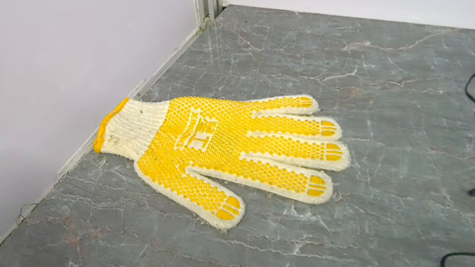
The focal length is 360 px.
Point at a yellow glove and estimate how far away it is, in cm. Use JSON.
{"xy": [250, 143], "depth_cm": 33.7}
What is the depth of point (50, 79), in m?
0.382
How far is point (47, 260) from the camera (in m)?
0.286
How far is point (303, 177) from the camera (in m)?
0.300
